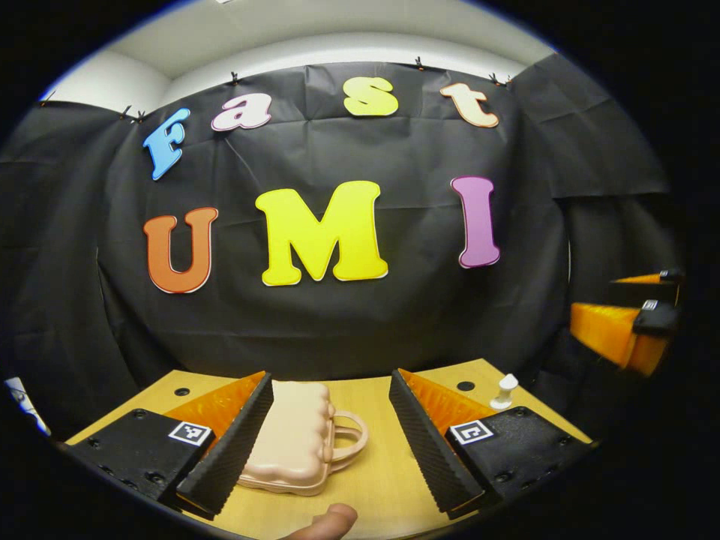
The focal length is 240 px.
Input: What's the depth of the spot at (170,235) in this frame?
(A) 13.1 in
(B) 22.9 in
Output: B
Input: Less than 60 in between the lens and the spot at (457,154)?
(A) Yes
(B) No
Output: A
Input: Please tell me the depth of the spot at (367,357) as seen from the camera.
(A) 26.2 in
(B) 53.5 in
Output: A
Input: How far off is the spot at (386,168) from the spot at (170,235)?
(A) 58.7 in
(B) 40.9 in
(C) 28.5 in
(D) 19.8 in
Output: C
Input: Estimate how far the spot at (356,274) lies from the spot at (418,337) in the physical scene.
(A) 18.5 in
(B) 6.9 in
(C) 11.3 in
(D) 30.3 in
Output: C
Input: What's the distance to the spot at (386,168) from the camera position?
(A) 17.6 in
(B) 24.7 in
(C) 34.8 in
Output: B
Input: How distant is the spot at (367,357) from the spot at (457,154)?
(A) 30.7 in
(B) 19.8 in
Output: A
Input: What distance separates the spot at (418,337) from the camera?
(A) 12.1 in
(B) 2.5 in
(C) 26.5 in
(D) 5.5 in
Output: C
